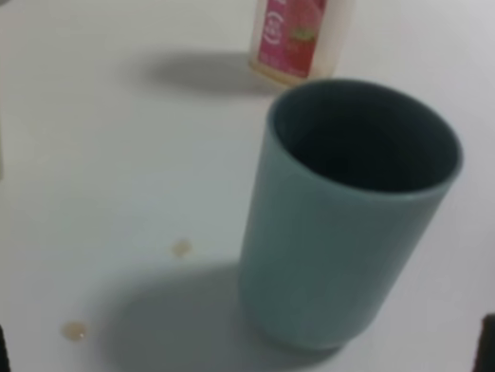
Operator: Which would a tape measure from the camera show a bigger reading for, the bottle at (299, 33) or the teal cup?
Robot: The bottle.
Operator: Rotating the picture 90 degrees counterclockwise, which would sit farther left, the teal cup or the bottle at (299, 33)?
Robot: The bottle.
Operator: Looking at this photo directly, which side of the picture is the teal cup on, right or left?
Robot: Right.
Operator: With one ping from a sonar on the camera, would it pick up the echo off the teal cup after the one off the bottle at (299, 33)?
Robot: No.
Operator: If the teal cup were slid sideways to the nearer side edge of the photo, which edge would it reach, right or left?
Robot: Right.
